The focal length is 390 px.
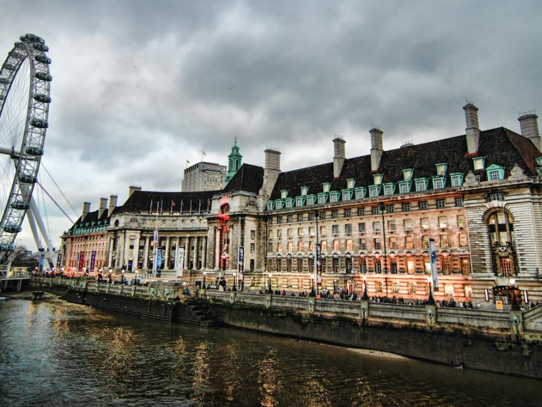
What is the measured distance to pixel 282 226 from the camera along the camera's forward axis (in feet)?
227

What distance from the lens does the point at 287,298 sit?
43963 mm

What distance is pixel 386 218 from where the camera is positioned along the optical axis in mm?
55241

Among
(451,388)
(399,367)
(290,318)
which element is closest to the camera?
(451,388)

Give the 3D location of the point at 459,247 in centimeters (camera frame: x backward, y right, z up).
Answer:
(-4810, 2270, -525)

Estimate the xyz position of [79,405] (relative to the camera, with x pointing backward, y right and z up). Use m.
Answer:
(-21.60, -10.64, -11.18)

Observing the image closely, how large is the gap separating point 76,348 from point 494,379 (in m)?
34.0

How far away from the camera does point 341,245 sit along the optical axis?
59477mm

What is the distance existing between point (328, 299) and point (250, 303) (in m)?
10.8

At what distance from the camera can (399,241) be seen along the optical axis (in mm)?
53396

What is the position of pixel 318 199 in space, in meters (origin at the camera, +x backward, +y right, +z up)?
(-65.16, 7.79, 0.65)

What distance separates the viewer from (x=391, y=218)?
180 feet

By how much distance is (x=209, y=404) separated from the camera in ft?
72.9

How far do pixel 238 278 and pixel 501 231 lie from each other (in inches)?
1616

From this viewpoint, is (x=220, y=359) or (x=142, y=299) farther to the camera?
(x=142, y=299)

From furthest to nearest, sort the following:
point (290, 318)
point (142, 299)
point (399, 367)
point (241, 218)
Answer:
1. point (241, 218)
2. point (142, 299)
3. point (290, 318)
4. point (399, 367)

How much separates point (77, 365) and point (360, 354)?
23.0 m

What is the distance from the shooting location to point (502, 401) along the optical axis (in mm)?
23161

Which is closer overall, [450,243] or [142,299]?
[450,243]

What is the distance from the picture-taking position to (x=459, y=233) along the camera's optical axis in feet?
159

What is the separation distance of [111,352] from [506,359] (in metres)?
31.2

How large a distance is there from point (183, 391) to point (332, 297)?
94.5 ft

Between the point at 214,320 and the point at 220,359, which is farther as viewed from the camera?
the point at 214,320
